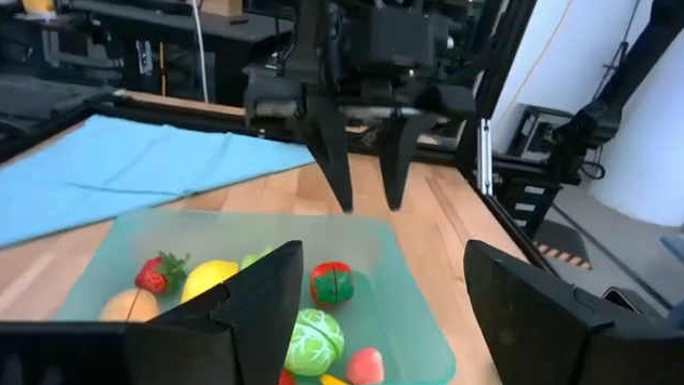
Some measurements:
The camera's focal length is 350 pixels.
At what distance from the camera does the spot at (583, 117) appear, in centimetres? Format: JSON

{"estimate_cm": 71.0}

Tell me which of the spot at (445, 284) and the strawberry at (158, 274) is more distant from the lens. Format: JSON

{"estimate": "spot at (445, 284)"}

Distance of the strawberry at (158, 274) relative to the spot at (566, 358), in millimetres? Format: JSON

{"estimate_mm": 319}

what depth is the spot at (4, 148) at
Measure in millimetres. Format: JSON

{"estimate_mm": 467}

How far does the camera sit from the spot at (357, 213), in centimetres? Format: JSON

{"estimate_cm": 50.9}

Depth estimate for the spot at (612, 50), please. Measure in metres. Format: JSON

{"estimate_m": 3.033}

